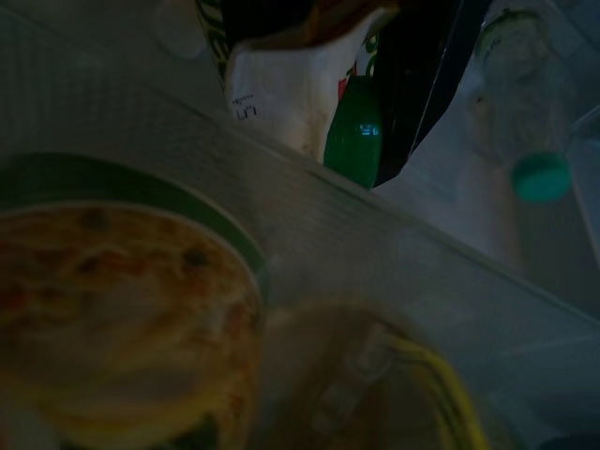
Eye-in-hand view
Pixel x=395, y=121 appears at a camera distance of 2.8 inches.
